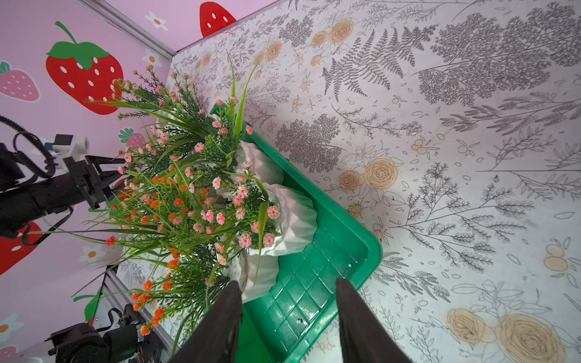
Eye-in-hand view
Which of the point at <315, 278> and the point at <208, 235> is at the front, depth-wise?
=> For the point at <315, 278> versus the point at <208, 235>, closer to the camera is the point at <208, 235>.
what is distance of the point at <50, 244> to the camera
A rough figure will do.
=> From the viewpoint of this photo, the point at <50, 244> is 57 centimetres away.
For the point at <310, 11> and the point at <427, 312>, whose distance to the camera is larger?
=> For the point at <310, 11> versus the point at <427, 312>, the deeper object is the point at <310, 11>.
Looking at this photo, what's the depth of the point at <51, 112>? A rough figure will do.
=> The point at <51, 112> lies at roughly 55 centimetres from the camera.
